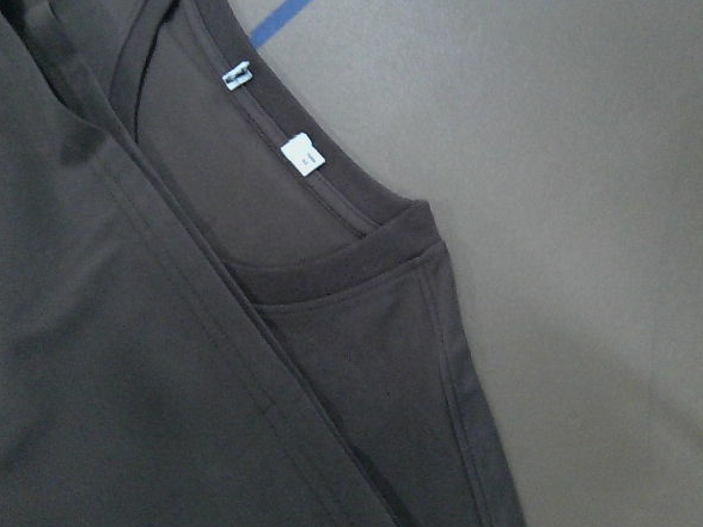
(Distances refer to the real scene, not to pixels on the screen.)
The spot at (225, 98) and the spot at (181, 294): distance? 9.5 cm
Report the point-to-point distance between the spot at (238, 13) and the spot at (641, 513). 27.4 cm
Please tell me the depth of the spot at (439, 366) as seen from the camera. 21.8 cm
